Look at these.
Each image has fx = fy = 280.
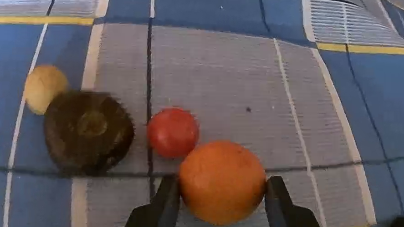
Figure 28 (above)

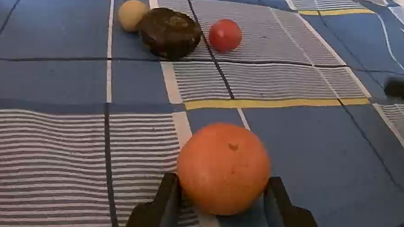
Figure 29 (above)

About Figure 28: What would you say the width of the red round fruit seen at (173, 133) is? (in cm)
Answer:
2.5
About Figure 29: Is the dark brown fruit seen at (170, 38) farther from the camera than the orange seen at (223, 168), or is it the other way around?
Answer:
dark brown fruit
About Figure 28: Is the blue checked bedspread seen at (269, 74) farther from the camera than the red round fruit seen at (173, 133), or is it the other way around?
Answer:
blue checked bedspread
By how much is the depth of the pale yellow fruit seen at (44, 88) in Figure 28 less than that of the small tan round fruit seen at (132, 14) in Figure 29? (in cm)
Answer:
7.3
